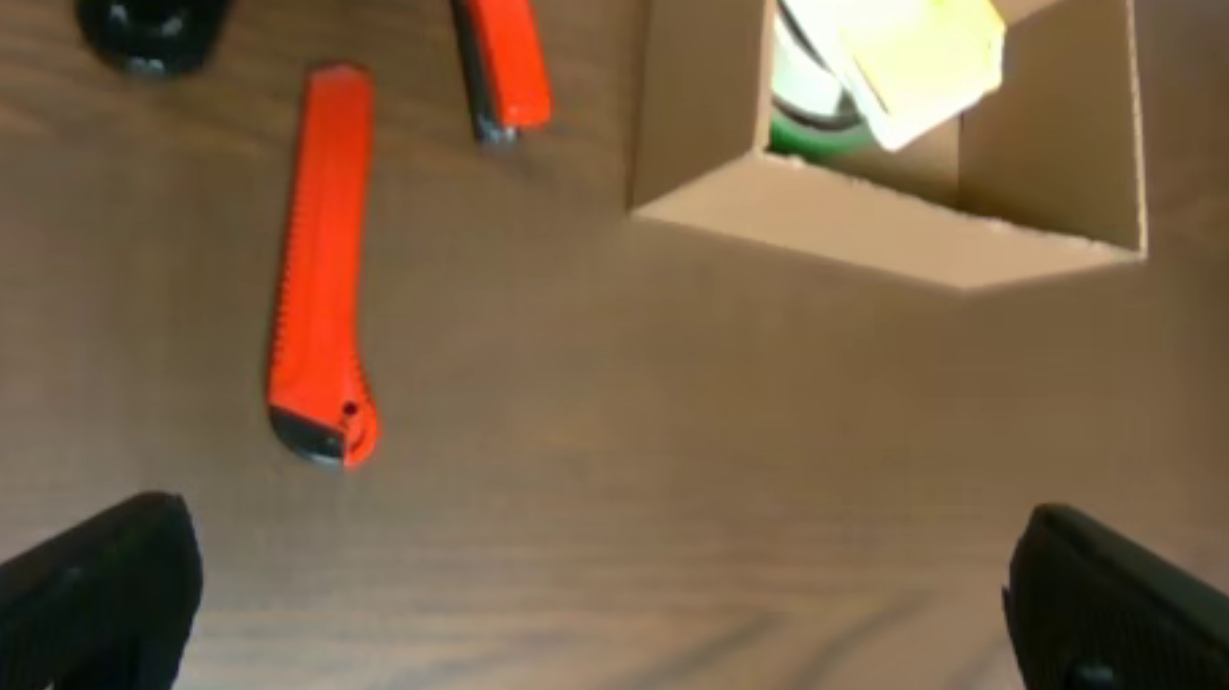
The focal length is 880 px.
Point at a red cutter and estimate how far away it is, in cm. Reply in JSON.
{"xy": [318, 396], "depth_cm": 29.8}
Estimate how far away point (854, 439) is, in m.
0.41
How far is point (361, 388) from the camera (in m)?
0.31
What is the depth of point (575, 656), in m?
0.34
